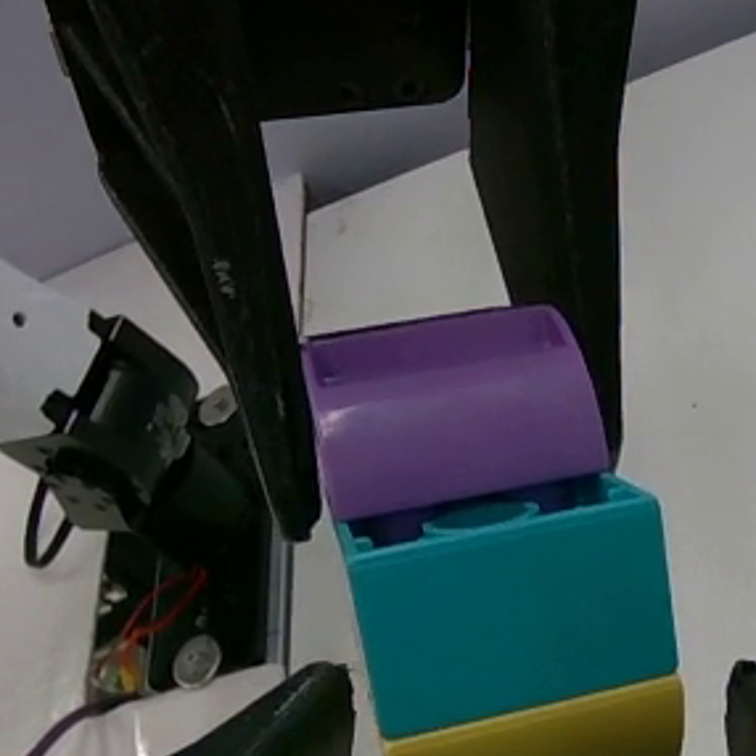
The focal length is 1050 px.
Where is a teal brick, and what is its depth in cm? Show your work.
Location: (519, 606)
Edges: (360, 632), (667, 576)
Apparent size = sqrt((667 - 360)^2 + (632 - 576)^2) = 312 px
Physical size: about 3.1 cm
Distance from the camera = focal length * physical size / apparent size = 1050 * 3.1 / 312 = 10.4 cm
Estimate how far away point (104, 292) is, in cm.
75.8
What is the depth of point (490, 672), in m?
0.10
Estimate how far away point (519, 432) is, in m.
0.12
